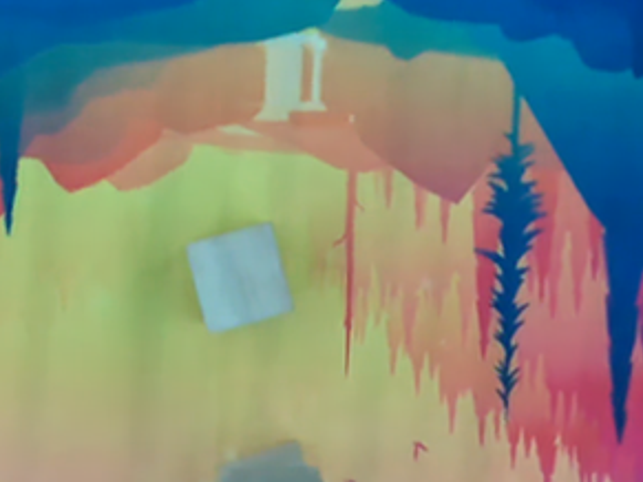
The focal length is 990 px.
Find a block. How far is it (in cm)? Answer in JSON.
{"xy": [237, 266], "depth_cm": 32.6}
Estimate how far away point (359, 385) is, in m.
0.359
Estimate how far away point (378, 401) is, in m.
0.360
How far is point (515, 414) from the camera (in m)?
0.363
